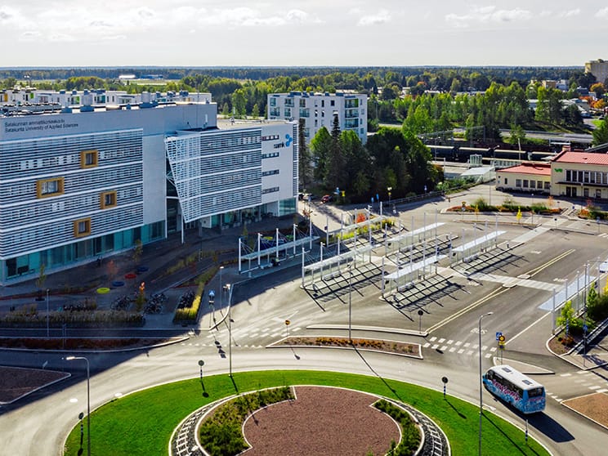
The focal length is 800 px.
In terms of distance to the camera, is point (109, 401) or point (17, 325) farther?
point (17, 325)

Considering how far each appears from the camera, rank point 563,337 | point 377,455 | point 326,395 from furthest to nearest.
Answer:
point 563,337 > point 326,395 > point 377,455

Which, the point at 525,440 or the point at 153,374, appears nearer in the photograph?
the point at 525,440

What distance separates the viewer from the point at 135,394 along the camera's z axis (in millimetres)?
57970

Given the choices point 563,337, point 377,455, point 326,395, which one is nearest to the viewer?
point 377,455

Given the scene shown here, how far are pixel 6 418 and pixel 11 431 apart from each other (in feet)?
7.38

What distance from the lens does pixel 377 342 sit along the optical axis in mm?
69158

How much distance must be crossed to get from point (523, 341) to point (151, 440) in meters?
34.8

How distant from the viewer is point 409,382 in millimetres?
61172

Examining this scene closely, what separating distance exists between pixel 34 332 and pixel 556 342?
151 feet

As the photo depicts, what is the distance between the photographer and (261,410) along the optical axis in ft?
179

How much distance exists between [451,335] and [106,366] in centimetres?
3000

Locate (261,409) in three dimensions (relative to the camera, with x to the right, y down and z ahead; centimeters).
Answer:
(-296, 1246, 5490)

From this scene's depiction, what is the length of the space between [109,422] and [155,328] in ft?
64.9

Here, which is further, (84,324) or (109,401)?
(84,324)

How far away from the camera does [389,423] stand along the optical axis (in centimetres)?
5253

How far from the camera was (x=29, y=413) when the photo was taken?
179 feet

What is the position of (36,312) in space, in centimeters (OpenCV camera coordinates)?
(-2530, 800, 7478)

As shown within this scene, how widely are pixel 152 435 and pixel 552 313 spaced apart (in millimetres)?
41923

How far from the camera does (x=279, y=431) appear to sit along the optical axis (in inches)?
2022

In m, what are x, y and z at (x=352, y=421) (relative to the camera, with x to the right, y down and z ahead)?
(3.21, 12.79, 52.99)

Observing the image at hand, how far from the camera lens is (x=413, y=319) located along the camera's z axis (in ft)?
249

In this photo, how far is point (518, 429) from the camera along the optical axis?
5316 cm
